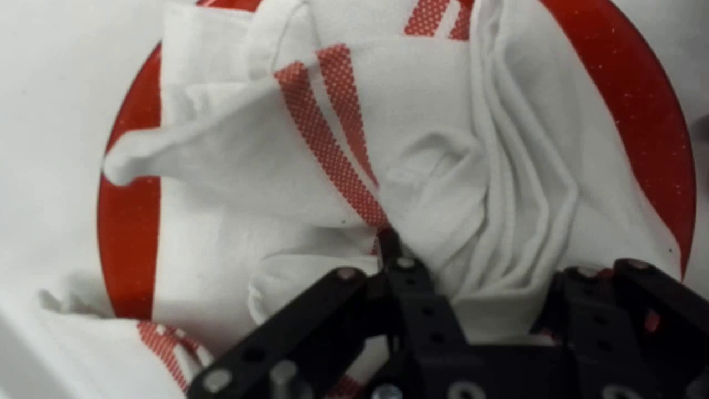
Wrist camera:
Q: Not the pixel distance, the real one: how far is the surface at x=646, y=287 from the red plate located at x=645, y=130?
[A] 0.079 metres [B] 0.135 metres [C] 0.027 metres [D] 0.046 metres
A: [A] 0.079 metres
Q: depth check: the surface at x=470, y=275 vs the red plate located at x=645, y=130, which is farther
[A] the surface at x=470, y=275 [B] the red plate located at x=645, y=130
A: [B] the red plate located at x=645, y=130
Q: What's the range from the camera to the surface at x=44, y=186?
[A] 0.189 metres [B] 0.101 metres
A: [A] 0.189 metres
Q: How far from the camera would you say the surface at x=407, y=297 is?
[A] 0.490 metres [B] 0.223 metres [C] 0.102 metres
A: [C] 0.102 metres
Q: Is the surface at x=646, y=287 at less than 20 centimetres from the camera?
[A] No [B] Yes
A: [B] Yes
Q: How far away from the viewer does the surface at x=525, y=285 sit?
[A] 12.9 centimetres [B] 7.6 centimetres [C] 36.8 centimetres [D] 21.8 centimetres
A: [A] 12.9 centimetres
